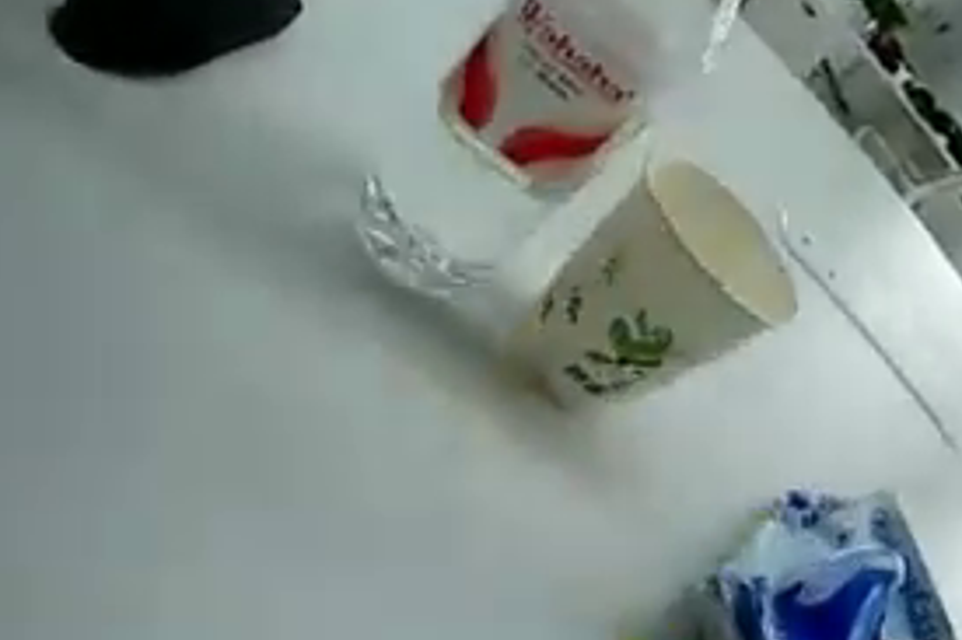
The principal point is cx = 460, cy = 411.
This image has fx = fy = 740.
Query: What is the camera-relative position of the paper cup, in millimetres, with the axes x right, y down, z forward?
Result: [64, -33, 203]
